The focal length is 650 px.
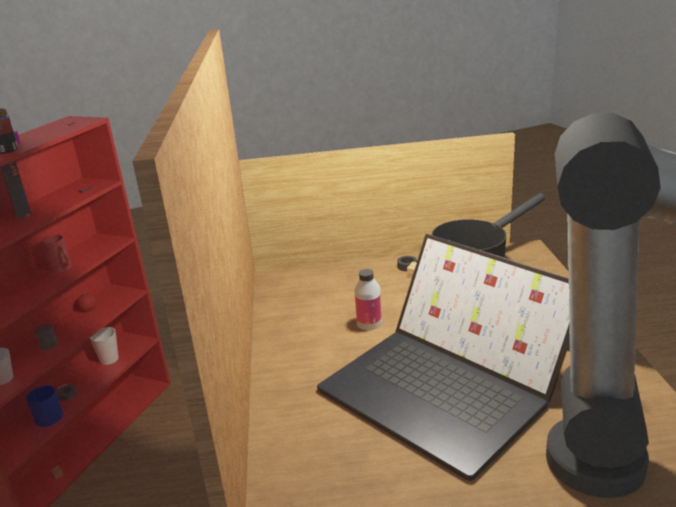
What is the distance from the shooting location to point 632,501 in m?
0.915

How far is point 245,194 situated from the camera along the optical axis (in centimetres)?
179.9

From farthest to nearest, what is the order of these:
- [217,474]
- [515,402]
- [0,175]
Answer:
[0,175]
[515,402]
[217,474]

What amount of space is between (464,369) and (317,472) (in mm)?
344

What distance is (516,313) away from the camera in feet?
3.780

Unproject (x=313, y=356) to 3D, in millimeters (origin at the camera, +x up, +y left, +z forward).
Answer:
(-202, 49, 1282)

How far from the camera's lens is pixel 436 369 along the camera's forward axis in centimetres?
119.4

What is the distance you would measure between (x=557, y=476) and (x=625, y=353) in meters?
0.230

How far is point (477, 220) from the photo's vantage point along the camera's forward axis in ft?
5.145

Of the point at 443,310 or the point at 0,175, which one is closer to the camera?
the point at 443,310

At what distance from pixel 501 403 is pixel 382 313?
372mm

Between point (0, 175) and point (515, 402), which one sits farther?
point (0, 175)

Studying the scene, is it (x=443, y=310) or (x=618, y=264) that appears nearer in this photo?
(x=618, y=264)

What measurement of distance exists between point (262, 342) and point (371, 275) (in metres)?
0.264

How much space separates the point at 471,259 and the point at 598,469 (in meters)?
0.435

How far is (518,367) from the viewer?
44.77 inches

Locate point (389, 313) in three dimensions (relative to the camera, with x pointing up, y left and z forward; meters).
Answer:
(-0.130, -0.110, 1.399)

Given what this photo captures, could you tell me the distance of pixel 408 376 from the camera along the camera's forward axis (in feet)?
3.878

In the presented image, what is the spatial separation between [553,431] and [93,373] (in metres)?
1.763

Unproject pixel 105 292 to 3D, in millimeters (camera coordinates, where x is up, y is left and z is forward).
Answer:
(-143, 847, 2371)

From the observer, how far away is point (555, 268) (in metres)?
1.523

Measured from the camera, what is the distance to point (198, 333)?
71.5 cm

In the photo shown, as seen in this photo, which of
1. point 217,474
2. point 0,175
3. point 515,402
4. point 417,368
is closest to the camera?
point 217,474
